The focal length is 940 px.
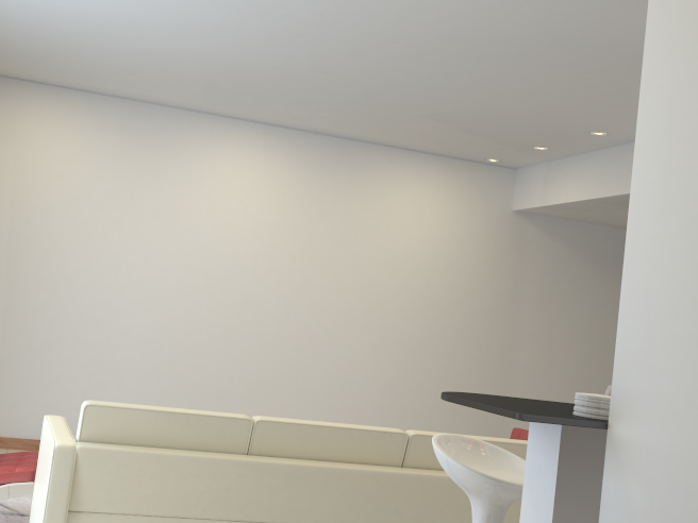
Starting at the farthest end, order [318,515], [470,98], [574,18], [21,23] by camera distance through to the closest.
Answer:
[470,98] > [21,23] > [574,18] > [318,515]

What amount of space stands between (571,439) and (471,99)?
4396 millimetres

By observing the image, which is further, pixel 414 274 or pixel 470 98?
pixel 414 274

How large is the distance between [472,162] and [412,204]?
0.80 meters

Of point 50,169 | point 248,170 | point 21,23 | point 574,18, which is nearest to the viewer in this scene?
point 574,18

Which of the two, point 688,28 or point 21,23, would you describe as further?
point 21,23

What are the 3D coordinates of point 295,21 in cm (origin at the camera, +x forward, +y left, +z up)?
(572, 33, 146)

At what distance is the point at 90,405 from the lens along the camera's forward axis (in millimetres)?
4068

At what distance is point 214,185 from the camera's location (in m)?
8.60

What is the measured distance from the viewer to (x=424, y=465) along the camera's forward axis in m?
4.67

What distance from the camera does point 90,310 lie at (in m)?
8.19

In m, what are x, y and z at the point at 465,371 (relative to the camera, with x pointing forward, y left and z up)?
(9.45, -1.15, -1.09)

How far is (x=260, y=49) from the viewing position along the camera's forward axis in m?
6.38

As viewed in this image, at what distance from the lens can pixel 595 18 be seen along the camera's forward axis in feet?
17.0

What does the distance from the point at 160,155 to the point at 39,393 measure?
2361 mm

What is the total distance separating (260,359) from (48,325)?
76.6 inches

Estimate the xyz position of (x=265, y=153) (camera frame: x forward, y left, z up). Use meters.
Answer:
(8.78, 0.78, 1.01)

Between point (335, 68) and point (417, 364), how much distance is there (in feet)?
11.8

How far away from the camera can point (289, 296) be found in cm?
884

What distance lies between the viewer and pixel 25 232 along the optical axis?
8000 mm

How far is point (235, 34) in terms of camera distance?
6.10 metres

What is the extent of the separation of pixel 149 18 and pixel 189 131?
2628mm
